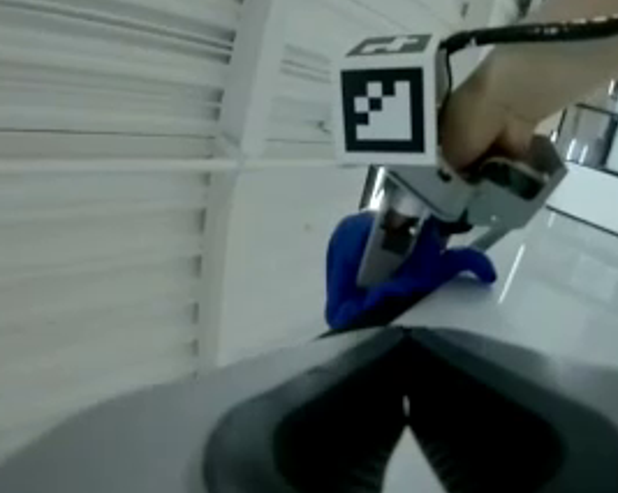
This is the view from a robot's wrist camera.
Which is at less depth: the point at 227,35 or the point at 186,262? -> The point at 227,35
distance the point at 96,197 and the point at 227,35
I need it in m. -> About 0.691 m
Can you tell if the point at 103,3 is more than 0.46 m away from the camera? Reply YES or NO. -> YES
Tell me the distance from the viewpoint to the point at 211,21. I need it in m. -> About 1.004 m
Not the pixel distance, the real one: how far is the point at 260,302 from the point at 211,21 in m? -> About 1.215 m
